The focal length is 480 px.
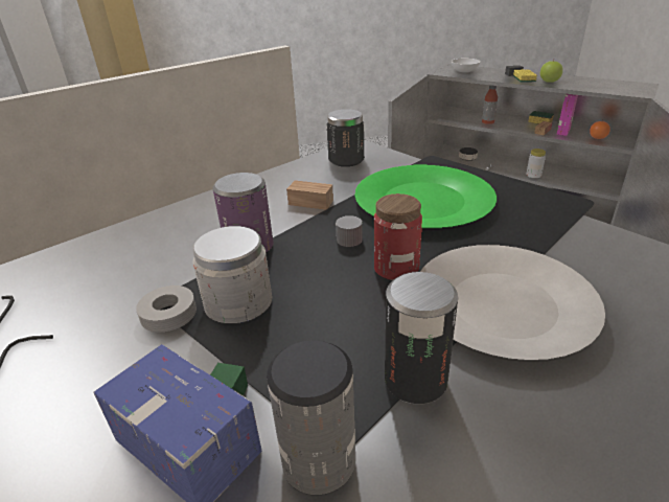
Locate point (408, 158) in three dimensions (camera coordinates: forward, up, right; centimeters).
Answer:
(102.1, 19.8, 15.8)

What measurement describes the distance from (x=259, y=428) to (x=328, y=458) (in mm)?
114

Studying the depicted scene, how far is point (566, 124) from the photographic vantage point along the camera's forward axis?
1.902m

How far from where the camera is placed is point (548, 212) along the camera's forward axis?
79.6 cm

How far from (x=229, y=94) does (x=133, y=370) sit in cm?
86.4

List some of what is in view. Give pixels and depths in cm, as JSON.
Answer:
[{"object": "jar", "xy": [232, 274], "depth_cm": 55.5}, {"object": "block", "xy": [309, 195], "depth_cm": 83.8}, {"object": "plate", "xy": [434, 190], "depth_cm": 87.4}]

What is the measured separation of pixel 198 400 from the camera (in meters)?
0.416

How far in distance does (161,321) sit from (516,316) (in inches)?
16.92

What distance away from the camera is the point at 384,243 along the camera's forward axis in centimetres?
62.5

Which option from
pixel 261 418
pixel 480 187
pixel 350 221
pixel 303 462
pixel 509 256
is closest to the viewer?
pixel 303 462

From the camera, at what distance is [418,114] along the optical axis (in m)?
2.061

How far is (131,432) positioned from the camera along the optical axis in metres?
0.415

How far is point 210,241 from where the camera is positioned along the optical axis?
1.913 feet

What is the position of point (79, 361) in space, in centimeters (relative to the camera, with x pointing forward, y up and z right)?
(56.1, -12.6, -29.2)

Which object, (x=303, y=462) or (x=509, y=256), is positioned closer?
(x=303, y=462)

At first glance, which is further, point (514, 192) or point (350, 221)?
point (514, 192)

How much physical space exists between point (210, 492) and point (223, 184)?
409mm

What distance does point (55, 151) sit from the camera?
96.4cm
